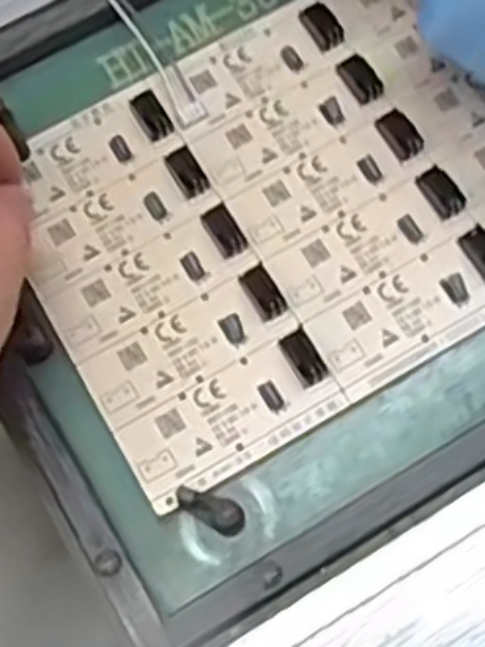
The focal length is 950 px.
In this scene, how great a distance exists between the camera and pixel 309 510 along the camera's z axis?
0.896 ft

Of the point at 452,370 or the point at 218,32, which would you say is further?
the point at 218,32

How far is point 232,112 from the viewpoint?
31.5 cm

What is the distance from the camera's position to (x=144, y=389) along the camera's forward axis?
287 mm

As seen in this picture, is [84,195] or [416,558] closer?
[416,558]

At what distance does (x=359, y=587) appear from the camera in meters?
0.260

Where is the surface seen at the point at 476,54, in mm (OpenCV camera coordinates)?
(67, -77, 272)

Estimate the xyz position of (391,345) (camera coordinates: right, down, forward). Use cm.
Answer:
(4.5, 0.7, 28.7)

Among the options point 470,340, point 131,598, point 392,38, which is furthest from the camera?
point 392,38

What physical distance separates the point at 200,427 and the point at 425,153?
113 mm

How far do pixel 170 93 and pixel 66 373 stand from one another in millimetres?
98

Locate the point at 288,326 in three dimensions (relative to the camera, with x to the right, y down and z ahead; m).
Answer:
(0.014, 0.001, 0.289)

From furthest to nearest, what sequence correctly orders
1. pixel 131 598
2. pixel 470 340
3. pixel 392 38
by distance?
pixel 392 38 > pixel 470 340 > pixel 131 598

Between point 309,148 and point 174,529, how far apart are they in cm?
12.8

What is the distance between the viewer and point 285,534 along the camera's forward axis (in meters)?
0.272

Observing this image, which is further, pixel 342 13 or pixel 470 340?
pixel 342 13

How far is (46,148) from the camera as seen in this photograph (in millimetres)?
315

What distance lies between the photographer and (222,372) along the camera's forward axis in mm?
287

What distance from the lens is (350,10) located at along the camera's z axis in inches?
12.73

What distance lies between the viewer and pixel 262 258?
29.7 centimetres

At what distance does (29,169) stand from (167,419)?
0.095 meters

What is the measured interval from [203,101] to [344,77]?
0.154 ft
